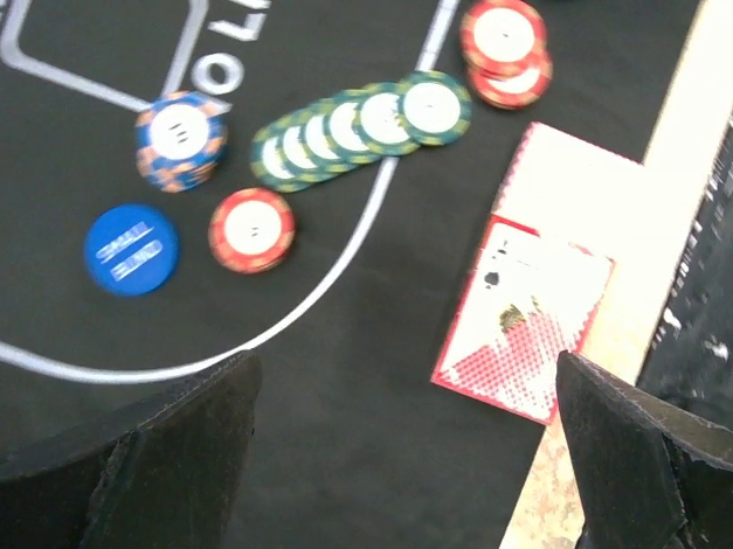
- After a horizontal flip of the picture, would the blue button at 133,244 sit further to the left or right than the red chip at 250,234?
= right
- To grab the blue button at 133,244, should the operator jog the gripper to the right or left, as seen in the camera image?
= left
